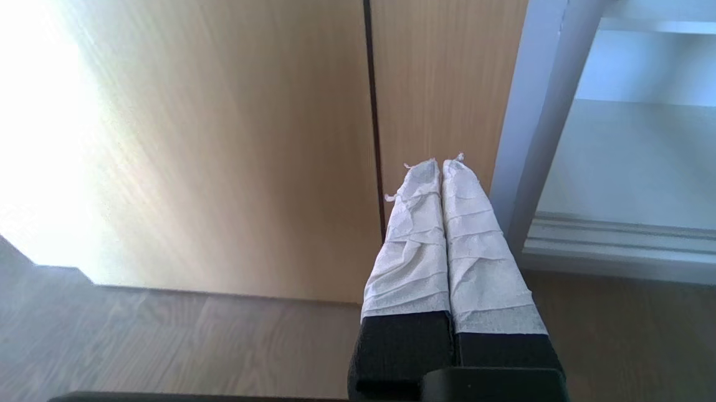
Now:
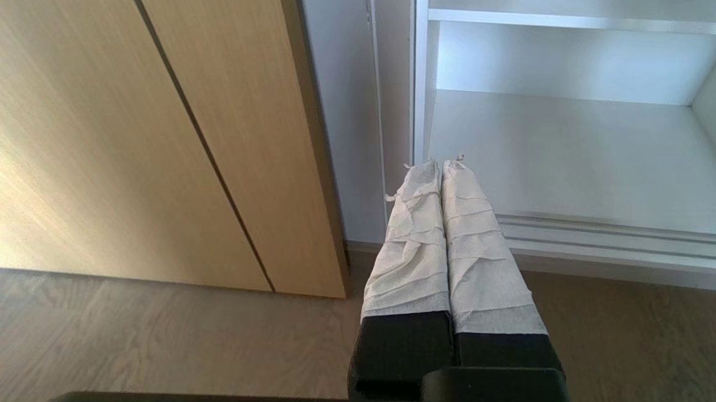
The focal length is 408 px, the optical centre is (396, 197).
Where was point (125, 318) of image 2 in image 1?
[238, 336]
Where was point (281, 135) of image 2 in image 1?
[466, 151]
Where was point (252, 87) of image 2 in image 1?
[456, 104]
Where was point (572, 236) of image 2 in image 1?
[683, 243]
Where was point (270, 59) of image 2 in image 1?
[487, 75]
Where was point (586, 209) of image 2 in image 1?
[691, 215]
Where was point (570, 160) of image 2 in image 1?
[662, 165]
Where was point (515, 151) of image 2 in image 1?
[604, 158]
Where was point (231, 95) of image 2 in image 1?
[429, 112]
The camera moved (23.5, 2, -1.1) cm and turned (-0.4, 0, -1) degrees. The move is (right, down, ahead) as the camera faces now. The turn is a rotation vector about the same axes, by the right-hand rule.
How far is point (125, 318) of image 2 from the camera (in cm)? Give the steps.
Match in image 1: (238, 336)
Lens distortion: small
Without the rotation = (238, 336) rotated by (0.4, 0, 1) degrees = (236, 330)
Parallax in x = 236 - 125 = 111 px
Pixels from centre = 236 - 396 = -160 px
Depth = (focal length × move right - pixels from centre × move ahead) / parallax = (408 × 23.5 - (-160) × (-1.1)) / 111 = (9588 - 176) / 111 = 9412 / 111 = 84.8 cm
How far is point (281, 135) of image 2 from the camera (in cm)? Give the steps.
Match in image 1: (466, 151)
Lens distortion: small
Without the rotation = (466, 151) rotated by (0.4, 0, 1) degrees = (467, 149)
Parallax in x = 467 - 281 = 186 px
Pixels from centre = 467 - 396 = 71 px
Depth = (focal length × move right - pixels from centre × move ahead) / parallax = (408 × 23.5 - 71 × (-1.1)) / 186 = (9588 - (-78.1)) / 186 = 9666.1 / 186 = 52.0 cm
